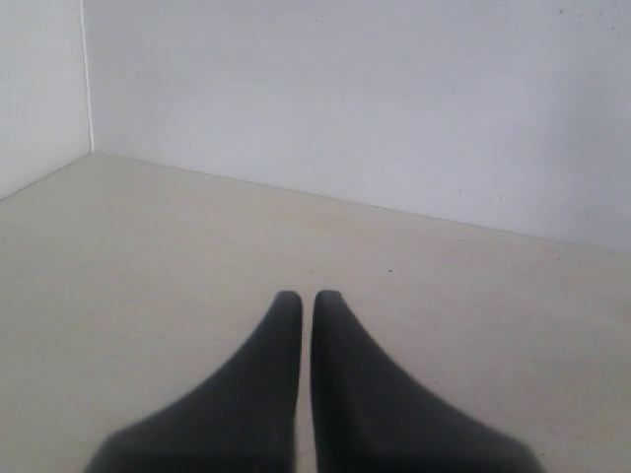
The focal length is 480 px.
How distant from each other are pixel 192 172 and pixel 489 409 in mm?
510

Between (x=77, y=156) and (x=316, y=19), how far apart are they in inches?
15.48

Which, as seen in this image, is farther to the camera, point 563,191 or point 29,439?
point 563,191

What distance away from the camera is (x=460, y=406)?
372 mm

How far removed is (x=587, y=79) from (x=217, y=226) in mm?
462

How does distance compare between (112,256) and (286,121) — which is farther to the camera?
(286,121)

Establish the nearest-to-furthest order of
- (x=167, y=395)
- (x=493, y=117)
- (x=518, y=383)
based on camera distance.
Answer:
(x=167, y=395), (x=518, y=383), (x=493, y=117)

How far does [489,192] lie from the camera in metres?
0.647

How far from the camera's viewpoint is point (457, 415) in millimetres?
64

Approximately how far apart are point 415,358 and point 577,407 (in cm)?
12.8

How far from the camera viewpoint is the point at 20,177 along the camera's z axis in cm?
61.0

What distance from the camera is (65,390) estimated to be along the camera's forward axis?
34.4 cm

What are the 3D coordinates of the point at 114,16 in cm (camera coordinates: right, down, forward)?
(-25.5, -25.4, 62.9)

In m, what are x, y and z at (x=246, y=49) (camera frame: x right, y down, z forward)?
(-0.084, -0.209, 0.617)

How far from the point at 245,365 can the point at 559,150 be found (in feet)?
2.043

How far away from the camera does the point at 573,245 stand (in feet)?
2.143

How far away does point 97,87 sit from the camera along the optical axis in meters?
0.679

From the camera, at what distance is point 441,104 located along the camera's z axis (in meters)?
0.605

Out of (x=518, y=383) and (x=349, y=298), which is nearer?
(x=518, y=383)

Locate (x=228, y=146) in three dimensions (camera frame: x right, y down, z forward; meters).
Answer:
(-0.120, -0.096, 0.684)

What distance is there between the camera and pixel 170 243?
534mm

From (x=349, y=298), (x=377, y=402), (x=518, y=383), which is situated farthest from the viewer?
(x=349, y=298)

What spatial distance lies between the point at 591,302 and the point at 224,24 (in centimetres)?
53.4
